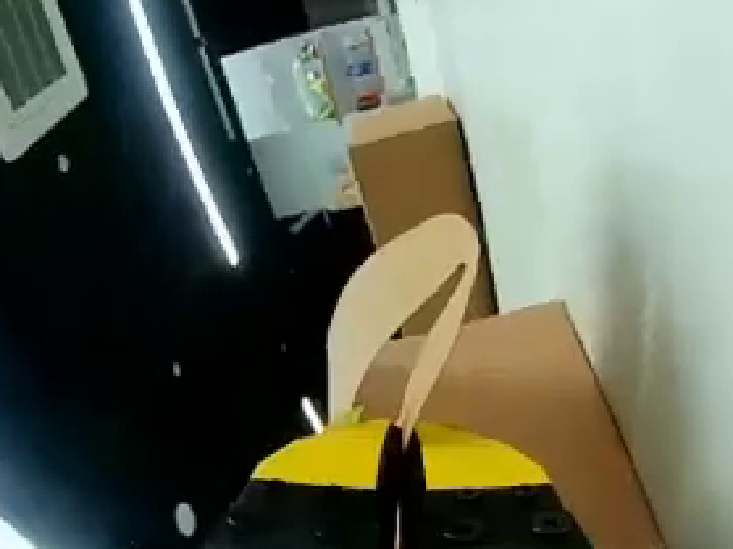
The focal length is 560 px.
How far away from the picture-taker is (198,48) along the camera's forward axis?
4504mm

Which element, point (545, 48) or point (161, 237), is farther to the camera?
point (161, 237)

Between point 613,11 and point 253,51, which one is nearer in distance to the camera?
point 613,11

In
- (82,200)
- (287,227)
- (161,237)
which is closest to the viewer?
(82,200)

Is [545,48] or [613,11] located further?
[545,48]

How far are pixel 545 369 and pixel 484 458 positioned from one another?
83mm

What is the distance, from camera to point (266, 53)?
3.930 metres

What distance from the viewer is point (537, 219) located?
19.8cm

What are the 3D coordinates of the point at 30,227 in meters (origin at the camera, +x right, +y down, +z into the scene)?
(-1.556, -0.146, 2.233)

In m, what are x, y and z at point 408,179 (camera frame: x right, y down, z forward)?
(0.030, -0.067, 0.391)

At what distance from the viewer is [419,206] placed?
0.401 m

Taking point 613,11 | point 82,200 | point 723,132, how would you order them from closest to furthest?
point 723,132 → point 613,11 → point 82,200

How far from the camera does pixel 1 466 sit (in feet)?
5.928

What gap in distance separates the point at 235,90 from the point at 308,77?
24.85 inches

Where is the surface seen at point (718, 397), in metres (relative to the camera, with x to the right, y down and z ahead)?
(0.056, 0.023, 0.076)

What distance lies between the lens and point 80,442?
92.22 inches

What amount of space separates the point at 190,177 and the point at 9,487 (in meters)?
2.697

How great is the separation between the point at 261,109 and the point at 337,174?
159.5cm

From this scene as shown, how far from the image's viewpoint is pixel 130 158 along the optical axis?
318.3 centimetres

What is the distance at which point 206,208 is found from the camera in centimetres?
413.1

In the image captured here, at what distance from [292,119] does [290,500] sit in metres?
4.321

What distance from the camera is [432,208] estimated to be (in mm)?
403

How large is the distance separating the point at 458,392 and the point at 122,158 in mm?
3344
